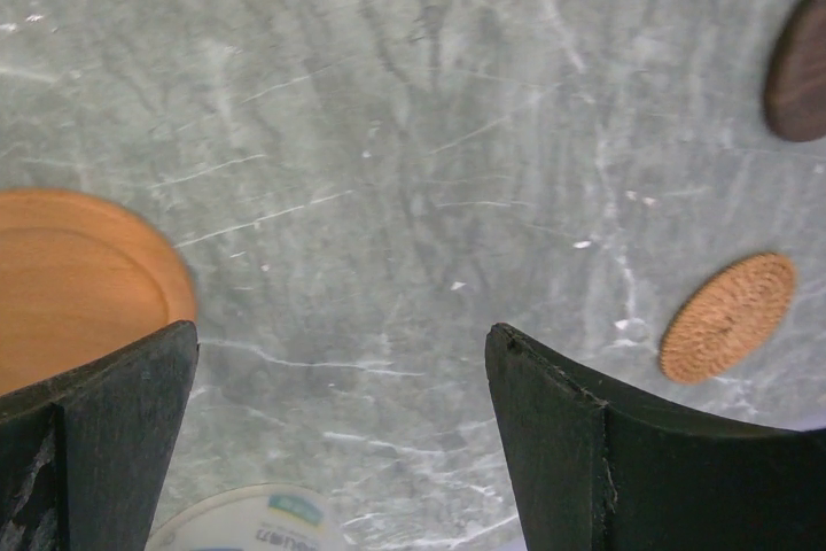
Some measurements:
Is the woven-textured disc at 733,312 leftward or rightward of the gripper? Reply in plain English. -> Measured against the claw, the woven-textured disc at 733,312 lies right.
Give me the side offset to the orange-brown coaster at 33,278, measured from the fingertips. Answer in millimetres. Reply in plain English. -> In the left-right direction, the orange-brown coaster at 33,278 is displaced from the claw by 98 mm left.
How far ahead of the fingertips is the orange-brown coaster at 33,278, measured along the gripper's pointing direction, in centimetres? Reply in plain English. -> Only counting the approach direction, the orange-brown coaster at 33,278 is forward of the fingertip plane by 1.8 cm.
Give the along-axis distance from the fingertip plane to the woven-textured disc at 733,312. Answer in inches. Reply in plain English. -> For the fingertips to be even with the woven-textured disc at 733,312, the arm must advance 3.8 in.
